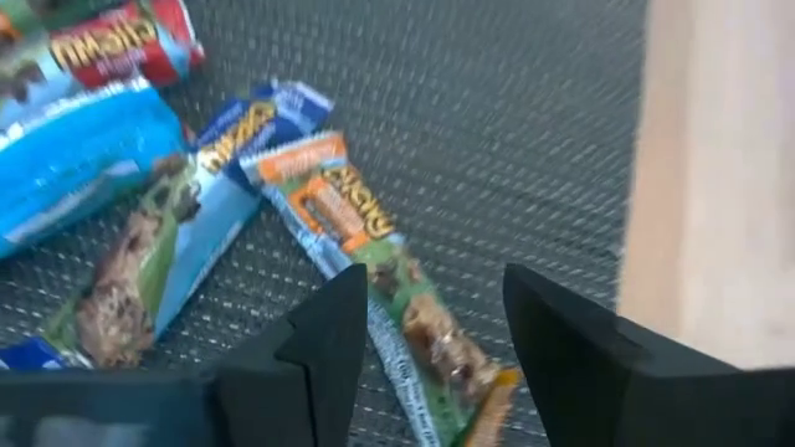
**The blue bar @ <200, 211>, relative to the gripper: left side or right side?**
left

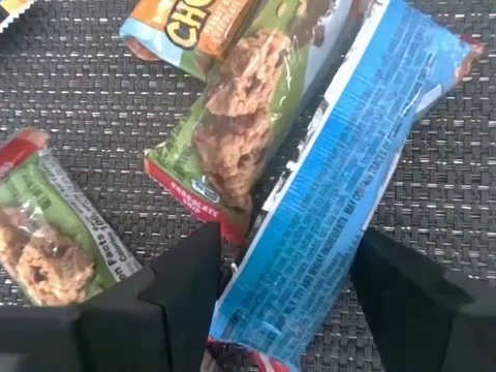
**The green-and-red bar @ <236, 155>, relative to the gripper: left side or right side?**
left

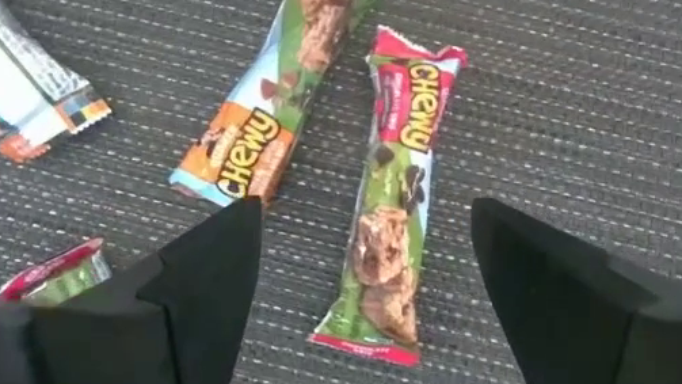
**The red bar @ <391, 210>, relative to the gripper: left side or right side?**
right

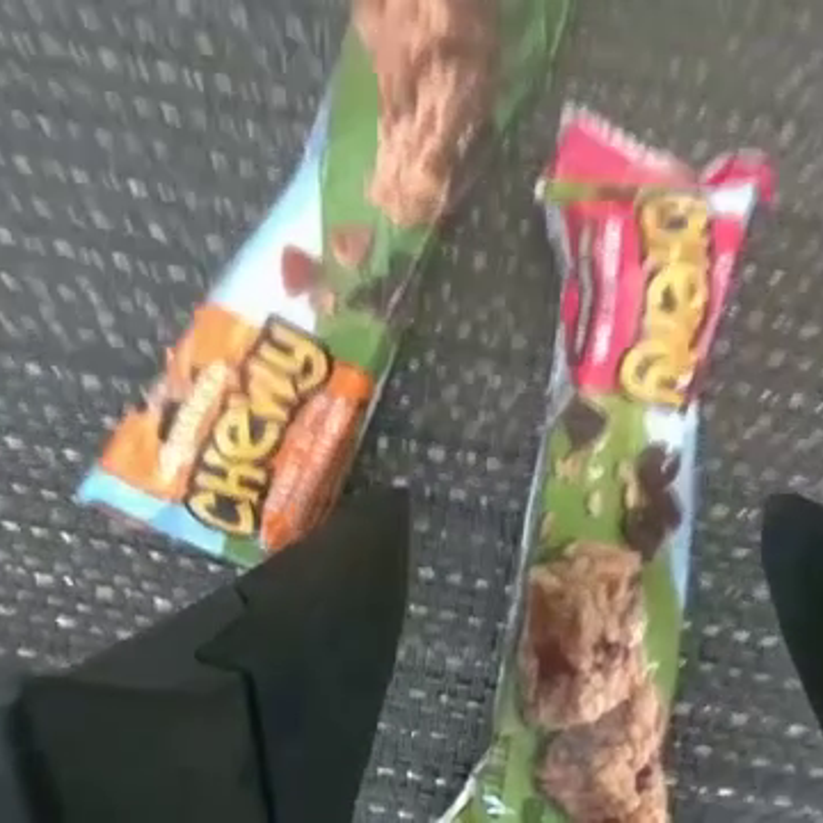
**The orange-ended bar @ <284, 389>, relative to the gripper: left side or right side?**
left

